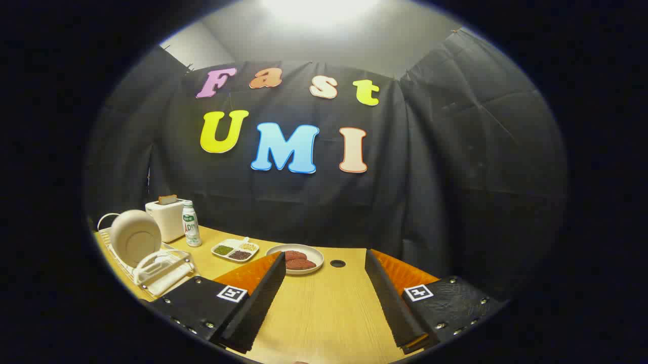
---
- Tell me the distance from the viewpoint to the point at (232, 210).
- 0.772 meters.
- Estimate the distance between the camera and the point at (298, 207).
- 0.840 meters.
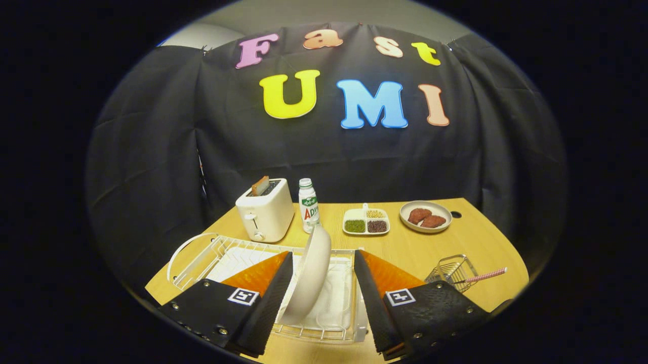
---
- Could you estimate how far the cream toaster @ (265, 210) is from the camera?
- 0.414 meters.
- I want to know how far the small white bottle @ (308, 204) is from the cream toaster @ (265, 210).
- 0.118 meters.
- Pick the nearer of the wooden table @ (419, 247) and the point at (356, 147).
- The wooden table @ (419, 247).
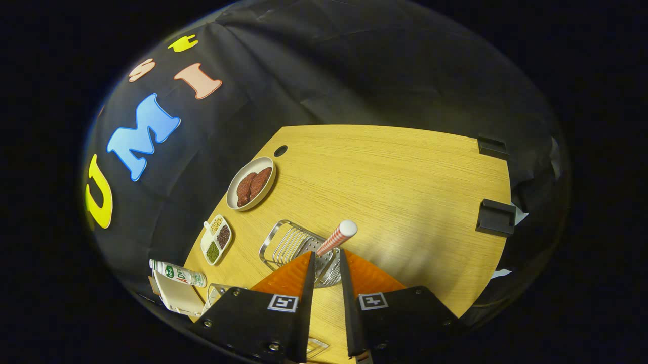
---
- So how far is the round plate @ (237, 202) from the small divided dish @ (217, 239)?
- 0.135 meters.
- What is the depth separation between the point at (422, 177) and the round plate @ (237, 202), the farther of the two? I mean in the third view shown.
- 0.164 meters.
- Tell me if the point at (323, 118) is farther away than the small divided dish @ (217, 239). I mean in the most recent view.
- Yes.
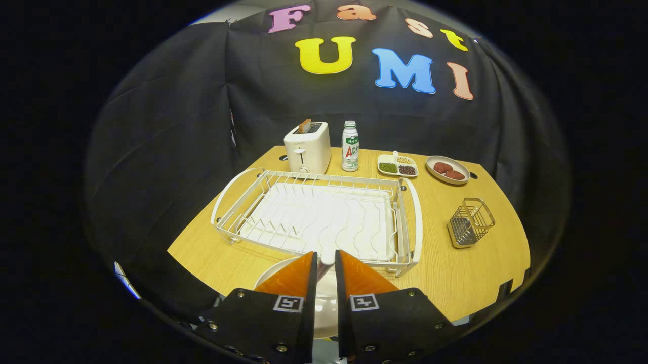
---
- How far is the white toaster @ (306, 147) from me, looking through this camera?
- 0.477 meters.
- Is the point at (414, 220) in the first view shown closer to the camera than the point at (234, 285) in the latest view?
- No.
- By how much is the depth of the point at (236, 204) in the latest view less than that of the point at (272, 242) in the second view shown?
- 0.136 meters.
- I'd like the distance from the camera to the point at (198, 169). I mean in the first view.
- 0.740 meters.
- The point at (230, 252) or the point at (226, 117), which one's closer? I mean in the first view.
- The point at (230, 252).
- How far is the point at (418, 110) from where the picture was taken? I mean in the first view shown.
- 0.828 meters.
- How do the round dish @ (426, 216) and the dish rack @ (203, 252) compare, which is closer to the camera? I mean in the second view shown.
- The dish rack.
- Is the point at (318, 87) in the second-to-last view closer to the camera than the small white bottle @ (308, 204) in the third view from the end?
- No.
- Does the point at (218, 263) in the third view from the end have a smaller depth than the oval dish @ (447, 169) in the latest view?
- Yes.
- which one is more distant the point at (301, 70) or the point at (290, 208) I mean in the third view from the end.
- The point at (301, 70).
